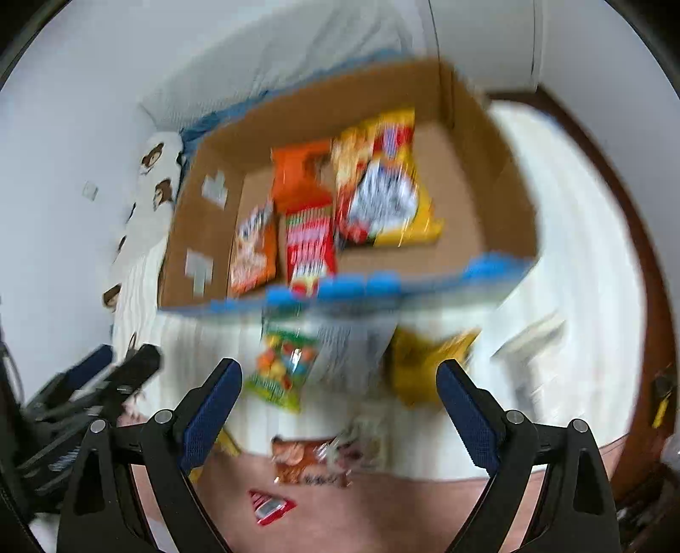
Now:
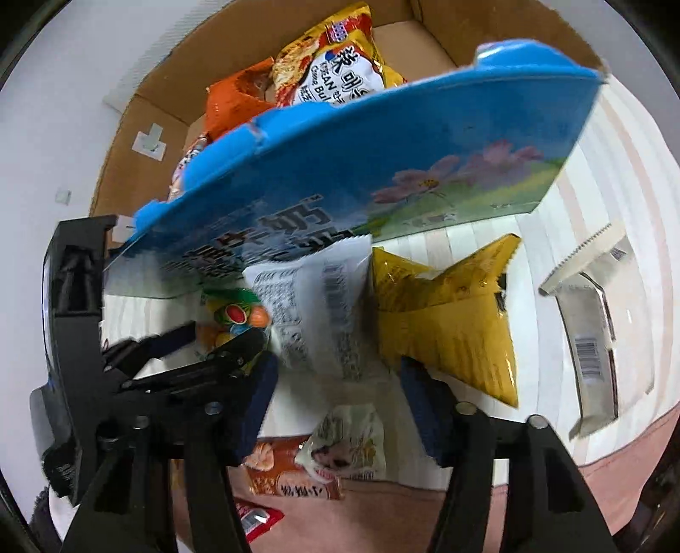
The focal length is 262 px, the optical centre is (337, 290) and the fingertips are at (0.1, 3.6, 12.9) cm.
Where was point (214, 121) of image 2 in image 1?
[281, 192]
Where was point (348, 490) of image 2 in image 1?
[355, 479]
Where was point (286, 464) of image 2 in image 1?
[312, 458]
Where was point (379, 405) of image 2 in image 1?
[385, 418]
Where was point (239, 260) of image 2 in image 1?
[302, 310]
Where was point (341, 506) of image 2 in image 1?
[347, 492]
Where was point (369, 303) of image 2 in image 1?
[387, 355]
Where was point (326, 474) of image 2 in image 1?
[343, 464]
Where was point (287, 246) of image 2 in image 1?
[343, 315]
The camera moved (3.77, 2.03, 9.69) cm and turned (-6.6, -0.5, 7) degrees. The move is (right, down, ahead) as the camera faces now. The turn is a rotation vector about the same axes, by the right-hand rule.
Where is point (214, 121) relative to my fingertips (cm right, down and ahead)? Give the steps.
In image 1: (281, 192)
Lens distortion: too large to triangulate
Estimated depth: about 20.4 cm
Right of the camera: about -12.6 cm
Down from the camera: about -17.3 cm
Offset = (right, down, depth) - fingertips = (-12.6, -17.3, 20.4) - (0.1, 3.6, 12.9) = (-12.7, -20.9, 7.5) cm
Between the fingers? no
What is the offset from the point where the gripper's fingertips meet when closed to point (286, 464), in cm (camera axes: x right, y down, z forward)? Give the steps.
In image 1: (312, 458)
Lens distortion: too large to triangulate
Estimated depth: about 18.2 cm
Right of the camera: about -4.3 cm
Down from the camera: about 14.7 cm
Offset = (right, down, depth) - fingertips = (-4.3, 14.7, 18.2) - (0.1, 3.6, 12.9) = (-4.4, 11.1, 5.3) cm
Between the fingers? no
